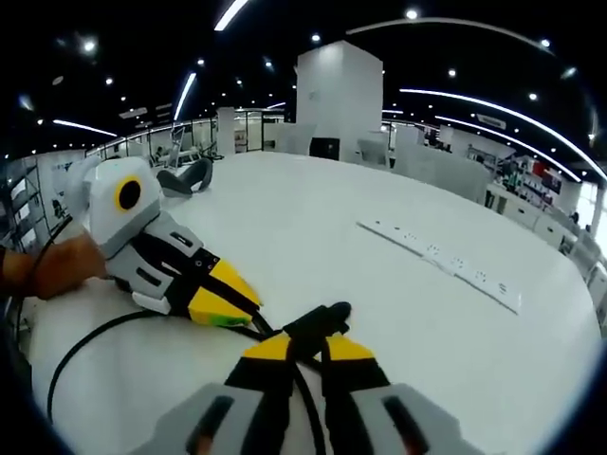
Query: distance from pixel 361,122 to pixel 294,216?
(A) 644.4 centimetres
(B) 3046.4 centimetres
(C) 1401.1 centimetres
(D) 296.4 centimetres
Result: D
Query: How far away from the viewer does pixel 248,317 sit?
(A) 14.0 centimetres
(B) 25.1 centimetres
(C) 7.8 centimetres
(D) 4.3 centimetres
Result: A
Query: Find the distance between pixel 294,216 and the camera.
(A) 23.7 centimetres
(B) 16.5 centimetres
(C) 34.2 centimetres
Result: C
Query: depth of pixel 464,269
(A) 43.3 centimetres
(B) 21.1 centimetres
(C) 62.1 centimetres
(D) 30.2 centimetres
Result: B
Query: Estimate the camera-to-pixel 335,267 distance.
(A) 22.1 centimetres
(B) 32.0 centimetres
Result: A
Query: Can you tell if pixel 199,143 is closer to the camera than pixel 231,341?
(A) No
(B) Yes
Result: A
